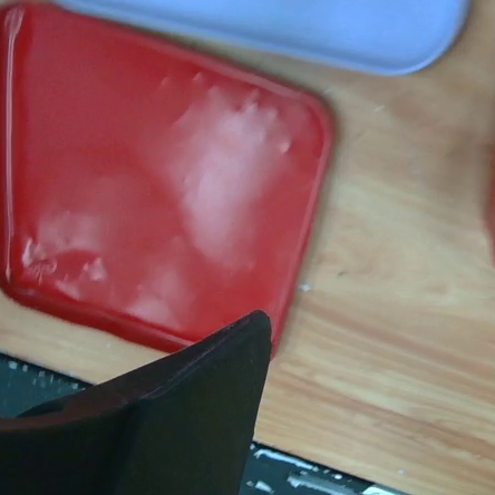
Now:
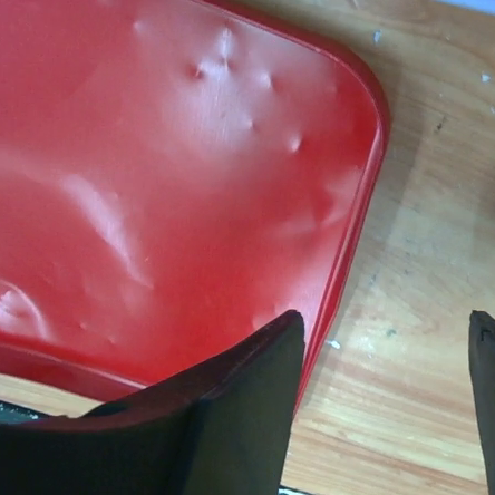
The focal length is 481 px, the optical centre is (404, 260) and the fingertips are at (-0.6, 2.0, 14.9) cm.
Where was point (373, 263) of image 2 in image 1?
[329, 220]
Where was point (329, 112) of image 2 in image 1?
[304, 128]
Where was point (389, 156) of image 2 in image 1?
[335, 151]
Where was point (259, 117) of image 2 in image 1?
[268, 133]
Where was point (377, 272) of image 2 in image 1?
[331, 227]
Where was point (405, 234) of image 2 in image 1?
[345, 200]
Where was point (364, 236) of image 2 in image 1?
[322, 204]
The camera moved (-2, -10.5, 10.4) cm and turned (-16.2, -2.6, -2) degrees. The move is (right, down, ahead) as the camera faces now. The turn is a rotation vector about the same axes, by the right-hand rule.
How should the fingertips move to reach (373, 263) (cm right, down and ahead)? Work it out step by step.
Match in image 1: (329, 220)
Lens distortion: small
Corrected for the turn = (329, 220) rotated by (16.2, 2.6, 2) degrees = (351, 74)
Shift in y = 74 - 263 = -189 px
Pixels from centre = 74 - 260 = -186 px
Depth = (focal length · move down - pixels from centre · move ahead) / shift = (481 · (-10.5) - (-186) · 10.4) / (-189) = (-5050.5 - (-1934.4)) / (-189) = -3116.1 / (-189) = 16.5 cm
Right of the camera = (x - centre x) · depth / focal length = (373 - 404) · 16.5 / 481 = -1.1 cm
Down from the camera = (y - centre y) · depth / focal length = (263 - 260) · 16.5 / 481 = 0.1 cm
Offset = (right, down, depth) - fingertips = (-1.1, 0.1, 16.5) - (-0.6, 2.0, 14.9) = (-0.5, -1.9, 1.6) cm
Would closing now pinch that exact spot? no
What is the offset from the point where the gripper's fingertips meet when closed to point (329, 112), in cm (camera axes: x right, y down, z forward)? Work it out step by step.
Match in image 1: (304, 128)
Lens distortion: small
Corrected for the turn = (304, 128) rotated by (16.2, 2.6, 2) degrees = (323, -37)
Shift in y = -37 - 112 = -149 px
Pixels from centre = -37 - 260 = -297 px
Depth = (focal length · move down - pixels from centre · move ahead) / shift = (481 · (-10.5) - (-297) · 10.4) / (-149) = (-5050.5 - (-3088.8)) / (-149) = -1961.7 / (-149) = 13.2 cm
Right of the camera = (x - centre x) · depth / focal length = (329 - 404) · 13.2 / 481 = -2.1 cm
Down from the camera = (y - centre y) · depth / focal length = (112 - 260) · 13.2 / 481 = -4.1 cm
Offset = (right, down, depth) - fingertips = (-2.1, -4.1, 13.2) - (-0.6, 2.0, 14.9) = (-1.5, -6.1, -1.7) cm
Would closing now pinch that exact spot? no
